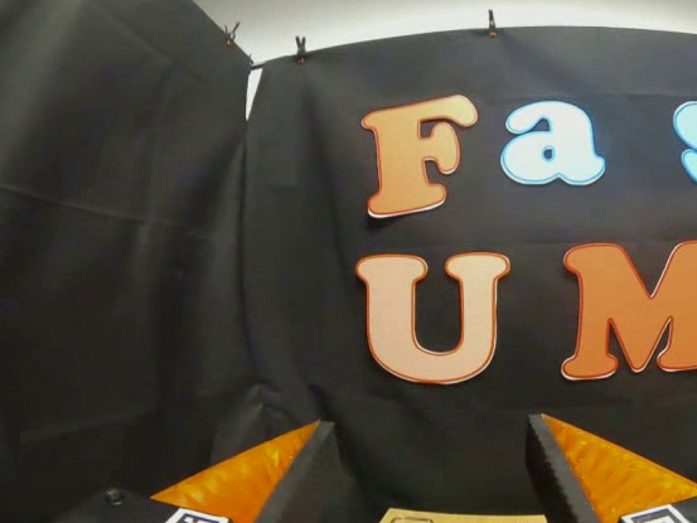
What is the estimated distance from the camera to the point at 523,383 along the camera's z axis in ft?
2.274

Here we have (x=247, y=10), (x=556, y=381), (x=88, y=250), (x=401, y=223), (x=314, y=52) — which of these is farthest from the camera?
(x=247, y=10)

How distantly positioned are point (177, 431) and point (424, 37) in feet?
3.784

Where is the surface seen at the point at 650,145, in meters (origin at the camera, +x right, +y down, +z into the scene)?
(0.618, -0.275, 0.631)

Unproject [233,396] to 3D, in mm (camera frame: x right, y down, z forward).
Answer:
(-265, 337, 831)

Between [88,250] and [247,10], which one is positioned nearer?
[88,250]

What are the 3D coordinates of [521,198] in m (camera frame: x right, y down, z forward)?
(0.338, -0.141, 0.733)

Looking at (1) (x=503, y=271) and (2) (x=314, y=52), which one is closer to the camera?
(1) (x=503, y=271)

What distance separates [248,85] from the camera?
1010mm

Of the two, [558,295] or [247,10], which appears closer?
[558,295]

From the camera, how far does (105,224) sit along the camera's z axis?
1.935ft

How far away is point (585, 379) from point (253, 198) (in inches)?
34.11

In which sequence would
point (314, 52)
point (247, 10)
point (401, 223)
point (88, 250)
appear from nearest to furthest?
point (88, 250) < point (401, 223) < point (314, 52) < point (247, 10)

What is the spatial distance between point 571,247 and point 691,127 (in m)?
0.434

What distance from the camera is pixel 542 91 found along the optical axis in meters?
0.734

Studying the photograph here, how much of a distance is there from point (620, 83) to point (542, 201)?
38.8 centimetres

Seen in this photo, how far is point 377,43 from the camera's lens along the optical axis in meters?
0.918

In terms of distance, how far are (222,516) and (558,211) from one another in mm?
781

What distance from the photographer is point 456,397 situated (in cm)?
74.2

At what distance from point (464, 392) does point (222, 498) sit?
0.723m

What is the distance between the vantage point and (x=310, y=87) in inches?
37.54

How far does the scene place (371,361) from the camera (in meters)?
0.831

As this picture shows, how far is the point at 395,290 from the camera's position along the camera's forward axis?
0.817m
